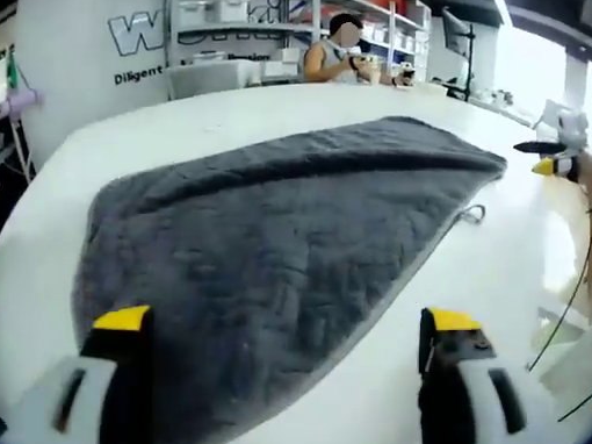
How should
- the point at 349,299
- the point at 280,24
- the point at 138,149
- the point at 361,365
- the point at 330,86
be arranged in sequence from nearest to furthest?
the point at 361,365, the point at 349,299, the point at 138,149, the point at 330,86, the point at 280,24

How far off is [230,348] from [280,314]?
38mm

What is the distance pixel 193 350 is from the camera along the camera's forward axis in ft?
0.386

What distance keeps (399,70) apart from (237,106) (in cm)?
117.0

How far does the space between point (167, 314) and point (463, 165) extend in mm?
432

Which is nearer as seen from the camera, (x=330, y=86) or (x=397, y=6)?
(x=330, y=86)

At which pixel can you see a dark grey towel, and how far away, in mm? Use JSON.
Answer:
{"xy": [281, 223], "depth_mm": 209}

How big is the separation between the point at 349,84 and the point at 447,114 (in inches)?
25.65

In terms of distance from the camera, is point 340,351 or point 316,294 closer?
point 340,351

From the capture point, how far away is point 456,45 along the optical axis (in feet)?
4.209

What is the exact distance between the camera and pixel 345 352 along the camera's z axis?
129 mm

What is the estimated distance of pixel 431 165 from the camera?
31.5 centimetres

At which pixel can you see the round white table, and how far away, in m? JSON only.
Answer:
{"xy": [490, 270], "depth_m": 0.169}

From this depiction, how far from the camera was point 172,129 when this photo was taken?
1.575 feet

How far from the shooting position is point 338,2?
2302 millimetres

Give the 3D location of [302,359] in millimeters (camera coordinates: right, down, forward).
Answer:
(4, 77, 121)

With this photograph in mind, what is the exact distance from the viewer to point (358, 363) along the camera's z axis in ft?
0.406

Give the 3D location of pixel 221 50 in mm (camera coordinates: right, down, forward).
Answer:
(-847, -1886, 2136)

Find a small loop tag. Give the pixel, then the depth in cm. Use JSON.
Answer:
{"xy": [470, 214], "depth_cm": 23.8}

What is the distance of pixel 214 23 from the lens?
1449 mm
